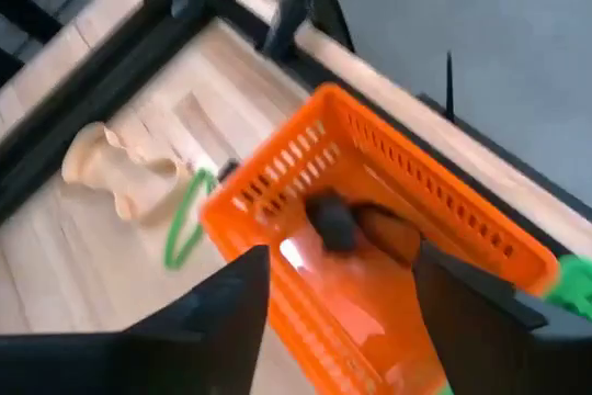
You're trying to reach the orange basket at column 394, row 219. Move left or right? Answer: right
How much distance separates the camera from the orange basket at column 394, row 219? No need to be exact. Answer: 224 millimeters
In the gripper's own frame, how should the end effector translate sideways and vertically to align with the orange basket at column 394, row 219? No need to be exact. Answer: right: 40 millimeters, down: 35 millimeters
